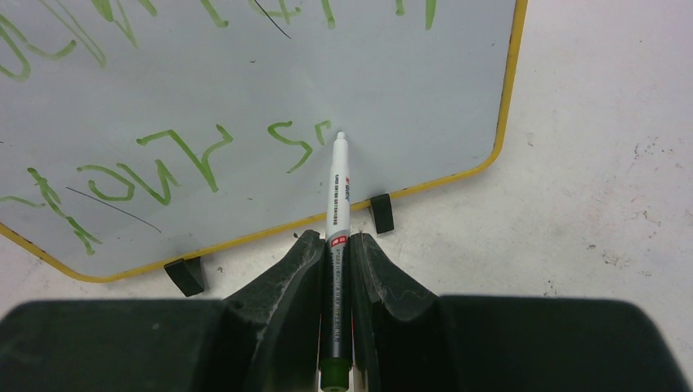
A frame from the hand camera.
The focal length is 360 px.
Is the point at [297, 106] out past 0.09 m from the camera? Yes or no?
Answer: yes
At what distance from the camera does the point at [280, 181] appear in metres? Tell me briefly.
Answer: Estimated at 0.214 m.
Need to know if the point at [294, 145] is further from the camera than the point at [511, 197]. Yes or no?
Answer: no
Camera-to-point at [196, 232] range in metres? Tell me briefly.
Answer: Depth: 0.229 m.
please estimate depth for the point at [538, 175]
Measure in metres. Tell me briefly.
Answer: That's 0.263 m.
